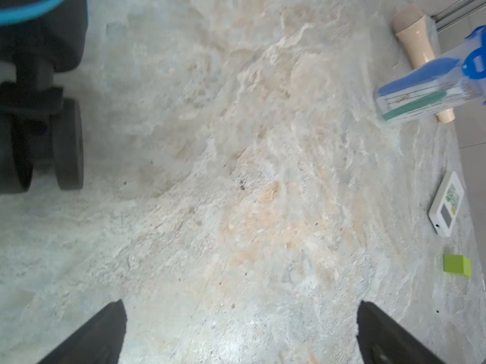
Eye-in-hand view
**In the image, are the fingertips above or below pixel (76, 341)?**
Above

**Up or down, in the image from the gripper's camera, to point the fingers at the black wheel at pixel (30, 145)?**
Up

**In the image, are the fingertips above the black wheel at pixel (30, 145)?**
No

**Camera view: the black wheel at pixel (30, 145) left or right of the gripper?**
Left

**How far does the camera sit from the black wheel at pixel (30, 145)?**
Around 5.6 inches

